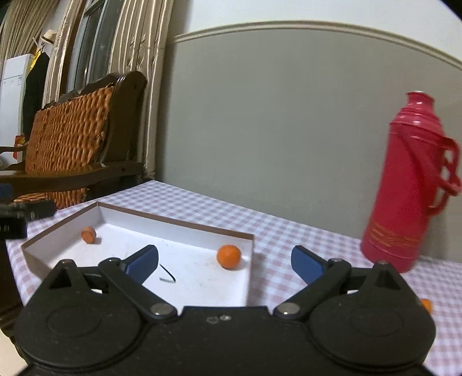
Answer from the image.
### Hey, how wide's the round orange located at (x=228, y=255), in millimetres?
37mm

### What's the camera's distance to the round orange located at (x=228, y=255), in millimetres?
322mm

